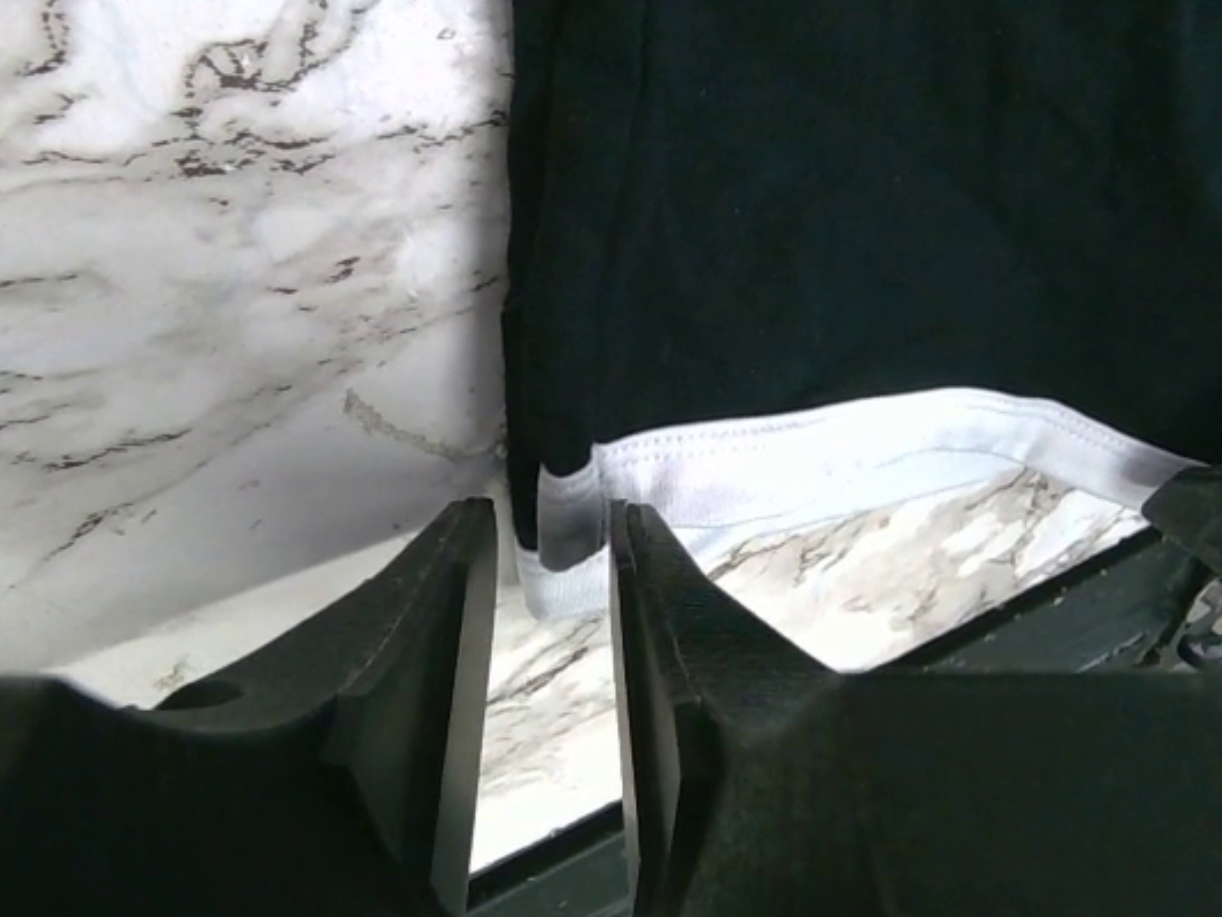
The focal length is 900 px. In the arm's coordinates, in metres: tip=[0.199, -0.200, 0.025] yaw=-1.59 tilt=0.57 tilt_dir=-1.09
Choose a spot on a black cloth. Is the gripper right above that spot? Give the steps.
Black cloth: at (885, 120)
Spot straight below the gripper: (552, 522)
Error right in the image ≈ 0.063 m
Error up in the image ≈ 0.056 m
Image right, in the arm's axes = (cos(yaw), sin(yaw)) = (cos(-1.59), sin(-1.59)) = (-0.019, -1.000)
Image up, in the arm's axes = (-sin(yaw), cos(yaw)) = (1.000, -0.019)
Move = error right × image right + error up × image up = 0.063 × (-0.019, -1.000) + 0.056 × (1.000, -0.019) = (0.055, -0.064) m
Goal = tip + move = (0.199, -0.200) + (0.055, -0.064) = (0.254, -0.264) m
Distance to move = √(0.055² + (-0.064)²) = 0.084 m
Lined up (within 0.02 m)? 0.084 ≥ 0.02, so no
